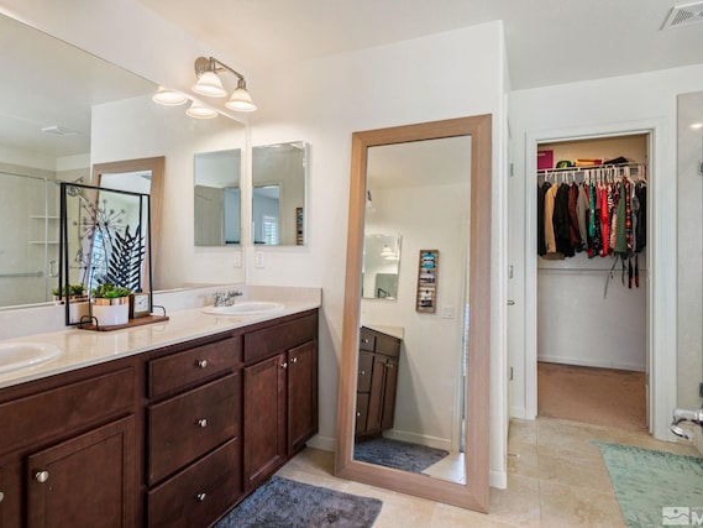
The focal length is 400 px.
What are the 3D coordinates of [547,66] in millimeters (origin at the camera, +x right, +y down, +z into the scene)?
(1323, -1334, 2745)

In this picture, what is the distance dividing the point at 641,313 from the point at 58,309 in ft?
17.1

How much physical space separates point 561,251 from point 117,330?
3888 mm

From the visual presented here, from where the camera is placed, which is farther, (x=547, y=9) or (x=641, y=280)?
(x=641, y=280)

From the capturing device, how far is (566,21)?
7.29 feet

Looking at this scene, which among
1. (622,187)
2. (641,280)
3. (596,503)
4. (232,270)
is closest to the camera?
(596,503)

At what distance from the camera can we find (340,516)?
6.18ft

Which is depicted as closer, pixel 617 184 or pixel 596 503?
pixel 596 503

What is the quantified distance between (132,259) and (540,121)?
2984 millimetres

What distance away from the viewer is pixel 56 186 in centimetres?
167

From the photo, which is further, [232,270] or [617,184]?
[617,184]

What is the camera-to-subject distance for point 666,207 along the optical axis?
2.80 meters

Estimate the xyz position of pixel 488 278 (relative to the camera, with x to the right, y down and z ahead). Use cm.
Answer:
(72, 8, 212)

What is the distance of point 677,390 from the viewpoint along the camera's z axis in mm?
2772

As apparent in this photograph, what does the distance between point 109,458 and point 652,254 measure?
3.36 m

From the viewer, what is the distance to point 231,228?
2.70m

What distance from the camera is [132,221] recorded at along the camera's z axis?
6.71 ft

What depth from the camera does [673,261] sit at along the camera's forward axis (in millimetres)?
2797

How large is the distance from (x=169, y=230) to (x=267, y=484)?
148 cm

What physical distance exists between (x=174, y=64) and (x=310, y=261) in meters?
1.37

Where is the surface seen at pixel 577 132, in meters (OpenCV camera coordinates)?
(1.67, -0.97, 3.01)

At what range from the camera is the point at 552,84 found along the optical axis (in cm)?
305

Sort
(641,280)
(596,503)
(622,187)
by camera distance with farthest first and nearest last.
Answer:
1. (641,280)
2. (622,187)
3. (596,503)
